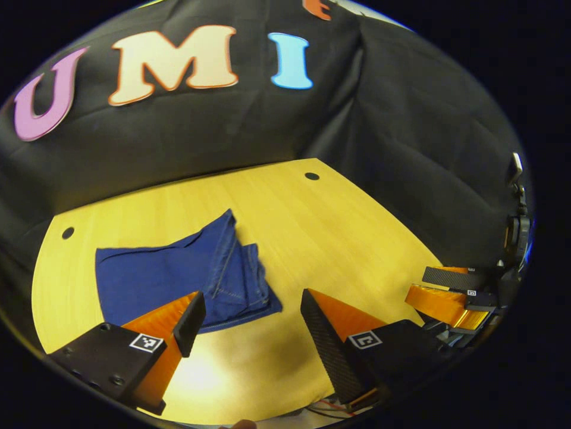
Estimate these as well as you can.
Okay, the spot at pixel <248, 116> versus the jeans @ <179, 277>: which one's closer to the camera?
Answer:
jeans @ <179, 277>
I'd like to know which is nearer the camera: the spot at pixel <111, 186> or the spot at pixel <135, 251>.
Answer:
spot at pixel <135, 251>
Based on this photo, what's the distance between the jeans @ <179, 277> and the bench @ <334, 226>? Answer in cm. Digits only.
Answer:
36.7
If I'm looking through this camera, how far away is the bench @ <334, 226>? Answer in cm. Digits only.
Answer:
46.3
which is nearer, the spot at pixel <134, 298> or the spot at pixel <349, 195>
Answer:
spot at pixel <134, 298>
